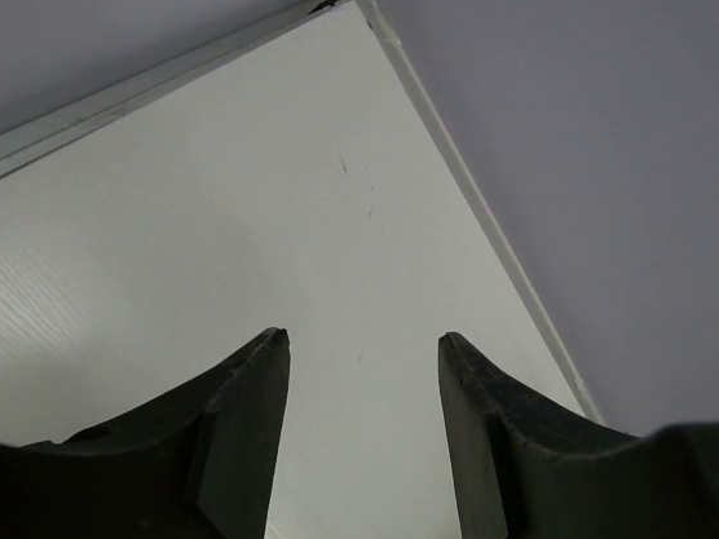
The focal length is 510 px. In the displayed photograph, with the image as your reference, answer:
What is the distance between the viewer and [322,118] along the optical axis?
0.494 m

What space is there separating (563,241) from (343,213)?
0.284 m

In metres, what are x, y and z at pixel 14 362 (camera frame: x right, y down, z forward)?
(-0.214, 0.058, 0.321)

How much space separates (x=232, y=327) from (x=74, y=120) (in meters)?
0.187

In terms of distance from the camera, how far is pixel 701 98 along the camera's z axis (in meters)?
0.427

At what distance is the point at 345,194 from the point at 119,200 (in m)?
0.204

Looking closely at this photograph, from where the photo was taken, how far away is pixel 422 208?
55.9 cm

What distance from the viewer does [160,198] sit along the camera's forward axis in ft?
1.281

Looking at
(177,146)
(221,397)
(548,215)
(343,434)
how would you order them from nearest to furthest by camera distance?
(221,397) < (177,146) < (343,434) < (548,215)

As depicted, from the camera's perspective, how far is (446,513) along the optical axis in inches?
20.51

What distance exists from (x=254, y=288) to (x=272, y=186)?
93 mm

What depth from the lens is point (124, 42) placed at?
361 millimetres

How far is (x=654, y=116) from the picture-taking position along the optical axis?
459 mm

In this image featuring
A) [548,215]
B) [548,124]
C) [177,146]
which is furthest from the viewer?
[548,215]

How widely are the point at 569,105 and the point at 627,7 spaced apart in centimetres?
10.0

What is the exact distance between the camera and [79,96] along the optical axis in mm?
381

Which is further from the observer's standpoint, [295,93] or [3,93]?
[295,93]

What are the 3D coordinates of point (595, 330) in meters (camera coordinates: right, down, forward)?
(0.312, 0.080, 0.649)

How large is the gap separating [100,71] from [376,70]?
10.94 inches

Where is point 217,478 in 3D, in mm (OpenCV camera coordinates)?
(-24, 35, 85)

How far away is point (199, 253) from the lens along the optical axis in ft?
1.320

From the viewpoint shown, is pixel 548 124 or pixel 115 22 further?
pixel 548 124

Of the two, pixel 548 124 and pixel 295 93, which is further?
pixel 548 124
